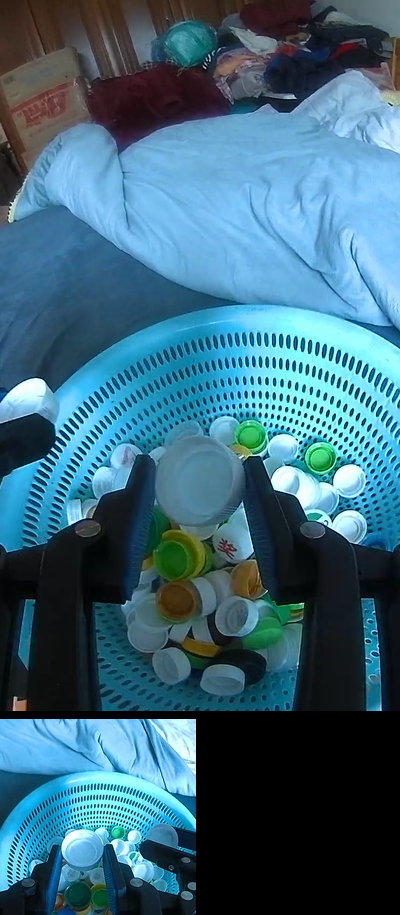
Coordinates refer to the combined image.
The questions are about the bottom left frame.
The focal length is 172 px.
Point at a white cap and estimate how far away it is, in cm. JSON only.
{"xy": [82, 849], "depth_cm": 11.5}
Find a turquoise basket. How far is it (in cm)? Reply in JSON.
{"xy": [52, 808], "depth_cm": 31.7}
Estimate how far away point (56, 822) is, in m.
0.339
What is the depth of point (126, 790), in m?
0.339
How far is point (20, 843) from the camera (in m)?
0.261
